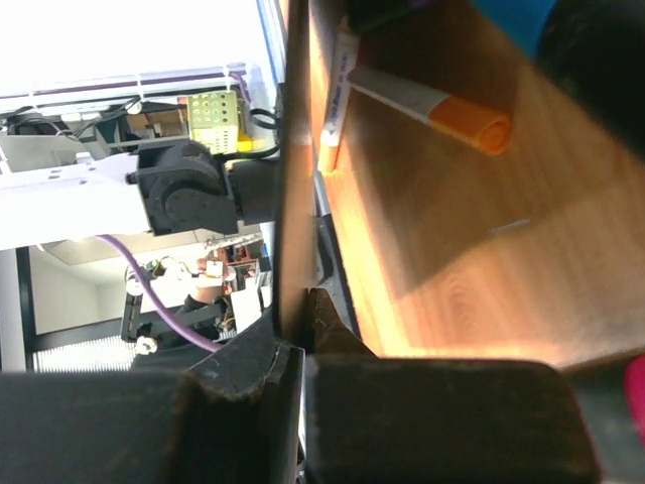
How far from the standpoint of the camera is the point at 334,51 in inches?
9.33

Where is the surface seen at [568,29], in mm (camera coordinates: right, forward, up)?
(48, 84, 42)

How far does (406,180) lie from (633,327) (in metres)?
0.122

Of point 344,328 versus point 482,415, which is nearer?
point 482,415

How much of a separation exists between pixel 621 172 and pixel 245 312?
105.4 cm

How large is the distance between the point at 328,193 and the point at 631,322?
271 mm

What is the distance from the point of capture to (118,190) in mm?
358

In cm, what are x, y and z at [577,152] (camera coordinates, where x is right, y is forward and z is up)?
(6.4, 10.7, 2.2)

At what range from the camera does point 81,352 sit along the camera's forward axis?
375.4 centimetres

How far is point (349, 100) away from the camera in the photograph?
0.262 meters

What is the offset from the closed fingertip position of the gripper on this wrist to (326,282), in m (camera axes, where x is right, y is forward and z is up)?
(0.009, 0.259, -0.021)

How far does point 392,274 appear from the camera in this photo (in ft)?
0.816

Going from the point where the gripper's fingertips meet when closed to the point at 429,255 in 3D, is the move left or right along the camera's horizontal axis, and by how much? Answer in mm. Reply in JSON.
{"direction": "right", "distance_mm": 55}

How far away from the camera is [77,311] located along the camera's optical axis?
3961 millimetres

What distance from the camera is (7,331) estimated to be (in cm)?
359.9

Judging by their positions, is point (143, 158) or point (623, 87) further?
point (143, 158)

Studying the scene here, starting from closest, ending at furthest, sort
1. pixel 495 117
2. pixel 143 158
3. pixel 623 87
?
1. pixel 623 87
2. pixel 495 117
3. pixel 143 158

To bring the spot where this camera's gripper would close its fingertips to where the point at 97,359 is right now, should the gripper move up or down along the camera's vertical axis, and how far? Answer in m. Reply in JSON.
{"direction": "down", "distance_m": 1.007}

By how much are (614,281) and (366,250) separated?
187 mm

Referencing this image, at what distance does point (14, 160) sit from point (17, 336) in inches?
144.97

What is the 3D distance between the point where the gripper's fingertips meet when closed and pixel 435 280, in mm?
74

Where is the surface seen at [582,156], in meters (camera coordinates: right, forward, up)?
(0.064, 0.106, 0.021)

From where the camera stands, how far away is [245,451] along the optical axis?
0.187 ft

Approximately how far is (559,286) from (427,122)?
7.2 cm

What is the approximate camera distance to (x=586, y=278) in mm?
112

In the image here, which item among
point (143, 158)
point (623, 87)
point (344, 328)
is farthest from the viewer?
point (143, 158)

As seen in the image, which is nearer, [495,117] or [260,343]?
[260,343]
